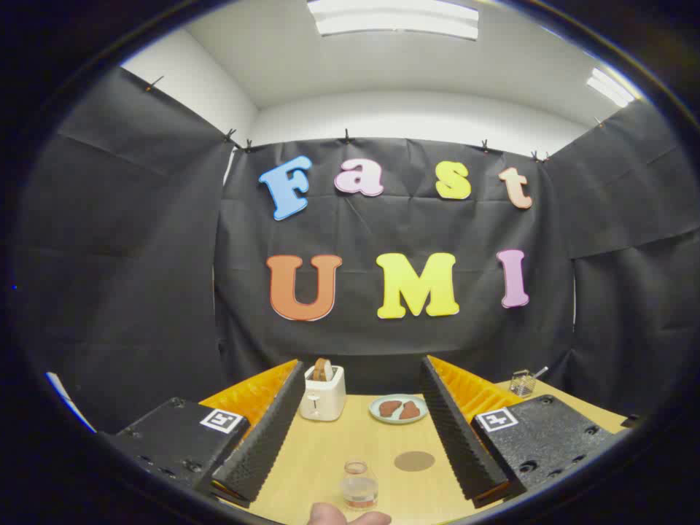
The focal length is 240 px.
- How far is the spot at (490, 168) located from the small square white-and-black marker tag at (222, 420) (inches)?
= 59.9
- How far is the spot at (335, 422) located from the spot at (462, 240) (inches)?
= 39.1
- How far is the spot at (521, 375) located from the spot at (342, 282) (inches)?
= 33.9
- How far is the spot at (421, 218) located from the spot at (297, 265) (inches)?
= 23.9
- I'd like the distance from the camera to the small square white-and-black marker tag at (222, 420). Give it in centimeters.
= 6.2
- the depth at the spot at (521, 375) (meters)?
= 0.638
